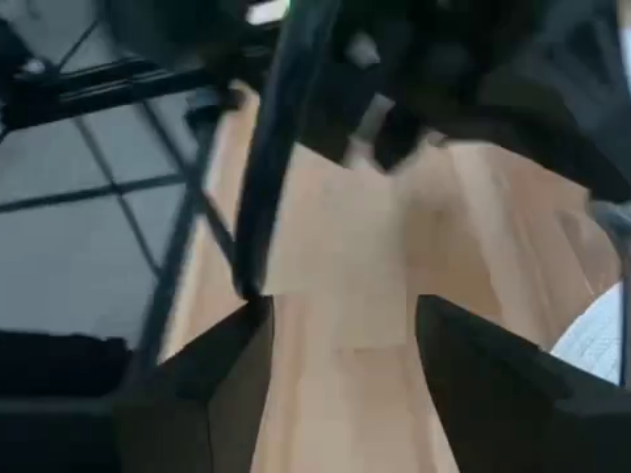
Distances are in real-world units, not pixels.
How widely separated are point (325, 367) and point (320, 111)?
127mm

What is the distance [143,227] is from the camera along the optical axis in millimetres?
1568

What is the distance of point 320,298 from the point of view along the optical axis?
9.51 inches

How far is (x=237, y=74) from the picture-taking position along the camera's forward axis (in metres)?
0.425

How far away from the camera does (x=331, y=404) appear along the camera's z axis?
20.2 centimetres

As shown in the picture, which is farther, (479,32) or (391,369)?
(391,369)

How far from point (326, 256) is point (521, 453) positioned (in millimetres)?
199

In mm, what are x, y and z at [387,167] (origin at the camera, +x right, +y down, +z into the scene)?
(40, -38, 239)

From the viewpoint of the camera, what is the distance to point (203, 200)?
12.63 inches

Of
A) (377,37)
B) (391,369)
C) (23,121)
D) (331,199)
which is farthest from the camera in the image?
(23,121)

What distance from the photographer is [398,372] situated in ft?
0.671

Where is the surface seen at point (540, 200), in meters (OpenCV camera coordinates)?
(0.132, -0.021, 0.253)

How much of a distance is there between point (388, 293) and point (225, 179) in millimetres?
165

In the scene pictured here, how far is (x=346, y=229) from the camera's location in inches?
10.66

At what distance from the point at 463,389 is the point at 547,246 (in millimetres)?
182

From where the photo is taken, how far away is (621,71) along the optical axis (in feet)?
0.507

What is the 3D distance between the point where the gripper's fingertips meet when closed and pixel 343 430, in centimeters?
10.9

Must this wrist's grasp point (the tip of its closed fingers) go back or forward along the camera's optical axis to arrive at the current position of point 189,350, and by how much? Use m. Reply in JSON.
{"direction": "back", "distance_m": 0.038}

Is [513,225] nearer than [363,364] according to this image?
No

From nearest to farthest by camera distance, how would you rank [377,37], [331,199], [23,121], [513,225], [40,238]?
[377,37] < [513,225] < [331,199] < [23,121] < [40,238]

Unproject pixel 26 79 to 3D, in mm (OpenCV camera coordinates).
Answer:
(-313, -170, 449)

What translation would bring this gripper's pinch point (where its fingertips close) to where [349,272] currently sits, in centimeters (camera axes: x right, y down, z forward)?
(1.2, 0.2, 13.9)

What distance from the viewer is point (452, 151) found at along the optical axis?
0.295 metres

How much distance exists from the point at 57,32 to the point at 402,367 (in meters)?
3.867

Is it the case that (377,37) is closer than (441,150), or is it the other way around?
(377,37)

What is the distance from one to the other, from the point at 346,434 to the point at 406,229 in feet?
0.405

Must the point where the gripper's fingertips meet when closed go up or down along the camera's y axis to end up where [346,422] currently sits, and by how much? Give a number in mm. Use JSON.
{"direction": "down", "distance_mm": 66}
